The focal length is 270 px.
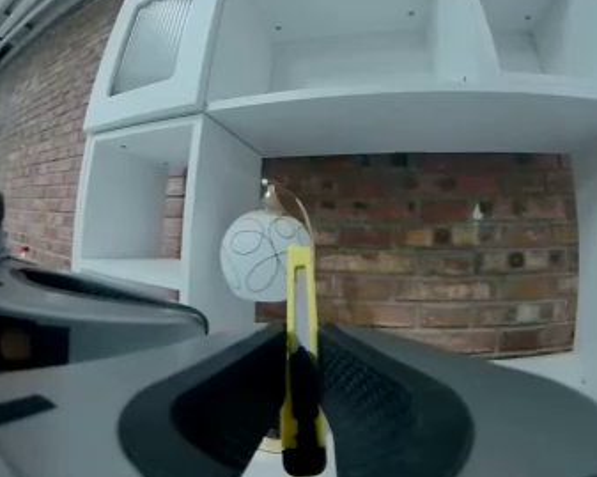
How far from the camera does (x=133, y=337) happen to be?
3.75 inches

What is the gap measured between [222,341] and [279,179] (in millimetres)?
577

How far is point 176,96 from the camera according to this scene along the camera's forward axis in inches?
13.62

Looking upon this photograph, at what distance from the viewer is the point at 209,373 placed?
6.9cm

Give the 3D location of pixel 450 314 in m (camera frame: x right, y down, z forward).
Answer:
(0.326, 0.174, 0.532)

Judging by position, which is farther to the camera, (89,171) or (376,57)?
(376,57)

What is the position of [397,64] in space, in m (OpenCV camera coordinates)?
(0.224, -0.383, 0.494)

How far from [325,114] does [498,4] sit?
0.490 meters

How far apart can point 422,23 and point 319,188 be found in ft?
1.519

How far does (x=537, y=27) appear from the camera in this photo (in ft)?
1.172

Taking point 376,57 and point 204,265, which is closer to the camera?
point 204,265

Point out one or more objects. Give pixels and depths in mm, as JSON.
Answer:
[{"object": "yellow utility knife", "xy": [300, 291], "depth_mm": 129}]

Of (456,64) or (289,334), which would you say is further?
(456,64)

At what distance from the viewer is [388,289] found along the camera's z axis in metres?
0.571

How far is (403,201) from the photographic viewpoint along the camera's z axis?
0.560 m

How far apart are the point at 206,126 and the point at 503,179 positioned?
61.4 cm

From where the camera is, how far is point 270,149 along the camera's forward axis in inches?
20.72

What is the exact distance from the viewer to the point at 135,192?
1.772 feet
